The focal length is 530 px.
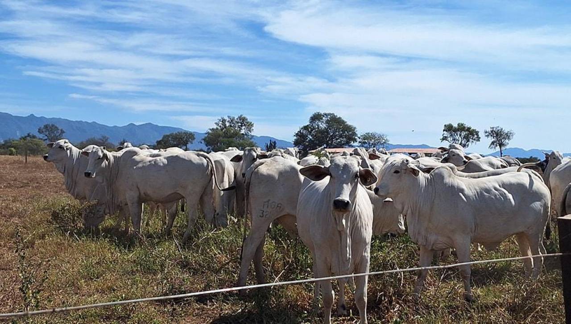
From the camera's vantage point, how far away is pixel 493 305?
592 centimetres

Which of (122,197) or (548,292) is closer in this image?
(548,292)

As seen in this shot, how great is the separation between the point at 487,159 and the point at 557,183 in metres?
2.64

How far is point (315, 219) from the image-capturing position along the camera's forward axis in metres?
5.79

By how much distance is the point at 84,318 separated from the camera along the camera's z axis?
6.02m

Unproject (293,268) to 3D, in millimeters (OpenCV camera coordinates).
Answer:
(110, 1499, 7449)

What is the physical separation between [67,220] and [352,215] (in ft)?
27.4

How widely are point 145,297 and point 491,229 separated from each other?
4.66 metres

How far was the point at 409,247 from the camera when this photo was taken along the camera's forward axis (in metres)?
8.20

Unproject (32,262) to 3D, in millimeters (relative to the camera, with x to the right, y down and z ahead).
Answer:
(-3963, 1570, 8289)

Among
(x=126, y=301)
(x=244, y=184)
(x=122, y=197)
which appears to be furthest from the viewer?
(x=122, y=197)

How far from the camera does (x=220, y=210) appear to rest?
37.1 feet

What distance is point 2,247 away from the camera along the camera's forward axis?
32.1 feet

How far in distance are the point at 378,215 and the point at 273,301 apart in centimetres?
305

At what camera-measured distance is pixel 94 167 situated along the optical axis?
39.0ft

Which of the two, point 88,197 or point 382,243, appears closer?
point 382,243

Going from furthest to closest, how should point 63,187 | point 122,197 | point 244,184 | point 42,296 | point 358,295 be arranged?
point 63,187 > point 122,197 > point 244,184 > point 42,296 > point 358,295

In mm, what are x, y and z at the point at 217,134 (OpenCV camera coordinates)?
(-9174, -3724, 71750)

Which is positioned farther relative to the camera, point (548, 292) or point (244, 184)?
point (244, 184)

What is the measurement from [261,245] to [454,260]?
3449 millimetres

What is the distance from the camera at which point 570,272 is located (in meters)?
4.08

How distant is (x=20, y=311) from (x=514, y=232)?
249 inches

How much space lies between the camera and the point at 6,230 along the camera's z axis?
1101 centimetres
